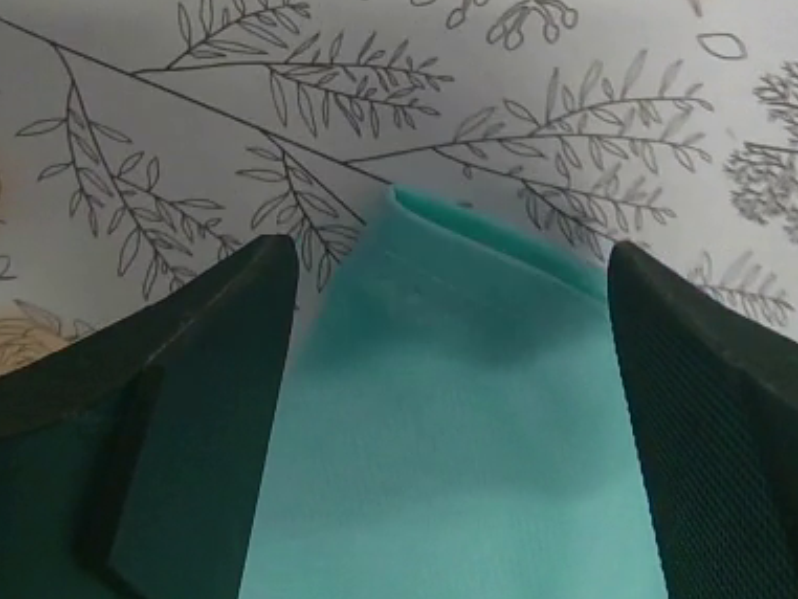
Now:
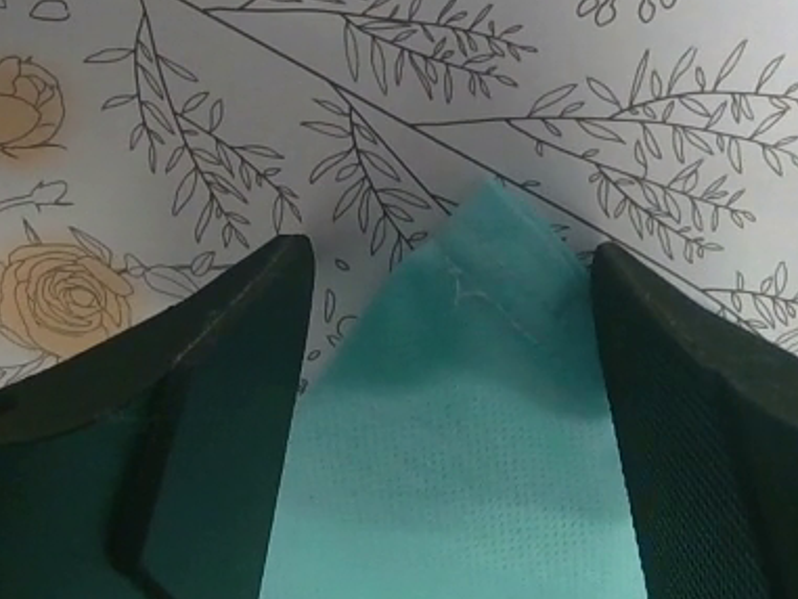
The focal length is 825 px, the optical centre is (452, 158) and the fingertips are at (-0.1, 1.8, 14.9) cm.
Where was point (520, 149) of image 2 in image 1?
[449, 174]
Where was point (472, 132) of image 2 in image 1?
[402, 163]
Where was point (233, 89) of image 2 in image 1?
[167, 146]
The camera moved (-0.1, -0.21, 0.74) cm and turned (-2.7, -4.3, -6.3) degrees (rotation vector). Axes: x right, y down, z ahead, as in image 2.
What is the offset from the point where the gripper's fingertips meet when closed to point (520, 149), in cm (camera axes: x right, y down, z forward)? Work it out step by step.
In image 1: (449, 174)
Lens distortion: small
Without the rotation = (449, 174) rotated by (2.7, 4.3, 6.3) degrees = (511, 138)
Shift in y = 138 - 149 = -11 px
Pixels from centre = 138 - 158 = -20 px
Depth = (focal length * move down - pixels from centre * move ahead) / shift = (825 * (-0.21) - (-20) * 0.74) / (-11) = (-173.25 - (-14.8)) / (-11) = -158.45 / (-11) = 14.4 cm
Right of the camera = (x - centre x) * depth / focal length = (520 - 452) * 14.4 / 825 = 1.2 cm
Down from the camera = (y - centre y) * depth / focal length = (149 - 158) * 14.4 / 825 = -0.2 cm
Offset = (right, down, depth) - fingertips = (1.2, -0.2, 14.4) - (-0.1, 1.8, 14.9) = (1.3, -2.0, -0.5) cm
Would the fingertips close on that exact spot? maybe
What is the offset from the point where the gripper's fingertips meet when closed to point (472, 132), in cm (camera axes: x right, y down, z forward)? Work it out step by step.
In image 1: (402, 163)
Lens distortion: small
Without the rotation = (402, 163) rotated by (2.7, 4.3, 6.3) degrees = (466, 122)
Shift in y = 122 - 132 = -10 px
Pixels from centre = 122 - 158 = -36 px
Depth = (focal length * move down - pixels from centre * move ahead) / shift = (825 * (-0.21) - (-36) * 0.74) / (-10) = (-173.25 - (-26.64)) / (-10) = -146.61 / (-10) = 14.7 cm
Right of the camera = (x - centre x) * depth / focal length = (472 - 452) * 14.7 / 825 = 0.4 cm
Down from the camera = (y - centre y) * depth / focal length = (132 - 158) * 14.7 / 825 = -0.5 cm
Offset = (right, down, depth) - fingertips = (0.4, -0.5, 14.7) - (-0.1, 1.8, 14.9) = (0.5, -2.3, -0.2) cm
Would the fingertips close on that exact spot? no
